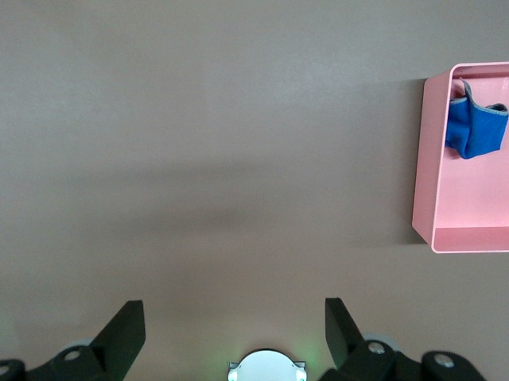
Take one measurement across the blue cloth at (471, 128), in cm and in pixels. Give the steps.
True size ≈ 8.7 cm
Edges: (458, 152), (485, 107)
Apparent size = √((485 − 458)² + (152 − 107)²) = 52 px
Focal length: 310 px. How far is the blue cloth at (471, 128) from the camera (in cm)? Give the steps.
Depth = focal length × true size / apparent size = 310 × 8.7 / 52 = 51.9 cm
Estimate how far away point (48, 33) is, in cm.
58.5
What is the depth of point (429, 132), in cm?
56.0
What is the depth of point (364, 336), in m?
0.713
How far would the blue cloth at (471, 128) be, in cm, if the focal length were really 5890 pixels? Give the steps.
Depth = focal length × true size / apparent size = 5890 × 8.7 / 52 = 985.4 cm
